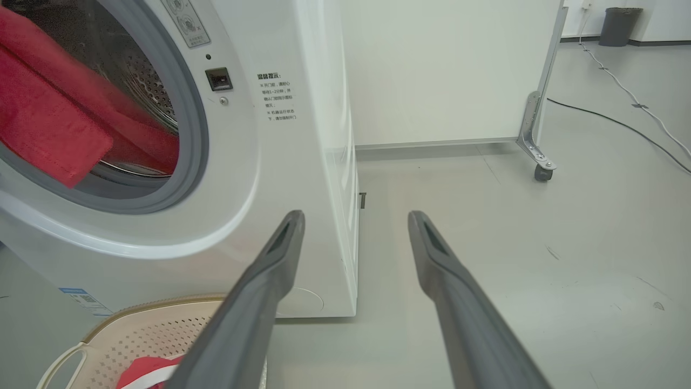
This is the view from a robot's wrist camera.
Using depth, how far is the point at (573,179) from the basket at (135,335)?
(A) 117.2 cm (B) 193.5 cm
(A)
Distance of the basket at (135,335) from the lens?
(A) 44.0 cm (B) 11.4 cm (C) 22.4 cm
(A)
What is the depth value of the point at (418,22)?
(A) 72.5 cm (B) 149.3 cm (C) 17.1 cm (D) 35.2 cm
(A)
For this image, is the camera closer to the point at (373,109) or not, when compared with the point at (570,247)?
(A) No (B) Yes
(A)
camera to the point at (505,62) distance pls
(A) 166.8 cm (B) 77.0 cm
(B)
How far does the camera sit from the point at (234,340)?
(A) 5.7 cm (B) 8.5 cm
(A)
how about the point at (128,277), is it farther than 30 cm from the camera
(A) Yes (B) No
(A)
